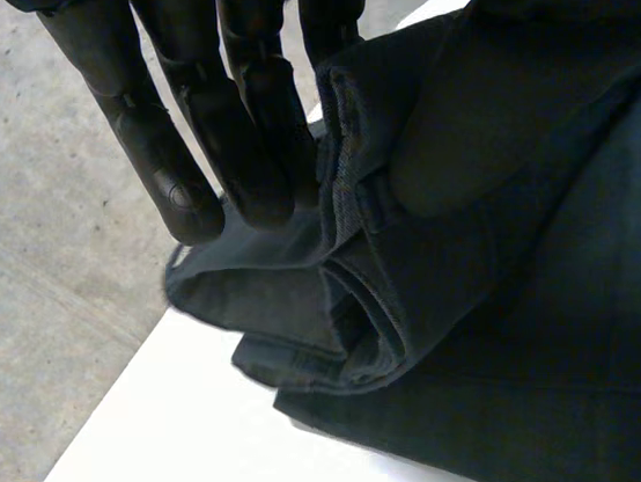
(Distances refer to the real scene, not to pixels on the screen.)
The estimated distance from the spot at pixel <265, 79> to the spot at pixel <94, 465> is 18.8 inches.
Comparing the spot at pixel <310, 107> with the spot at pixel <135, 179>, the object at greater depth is the spot at pixel <310, 107>.
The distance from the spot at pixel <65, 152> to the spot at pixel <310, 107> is 17.3 inches.
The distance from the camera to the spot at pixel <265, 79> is 5.3 inches.
